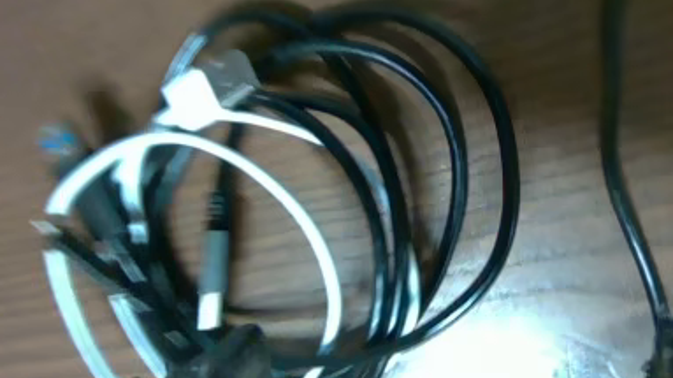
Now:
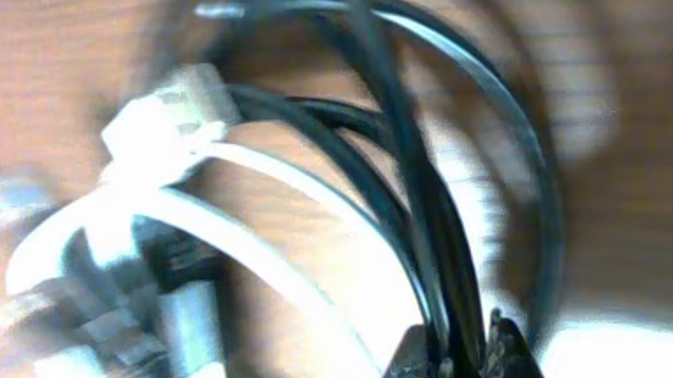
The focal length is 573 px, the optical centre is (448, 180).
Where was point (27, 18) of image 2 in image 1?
out of view
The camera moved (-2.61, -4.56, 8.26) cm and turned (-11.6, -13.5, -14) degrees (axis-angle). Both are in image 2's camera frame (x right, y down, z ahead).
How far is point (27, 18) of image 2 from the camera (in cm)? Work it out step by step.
Match in image 1: out of view, so can't triangulate
Depth by eye ≈ 15.3 cm
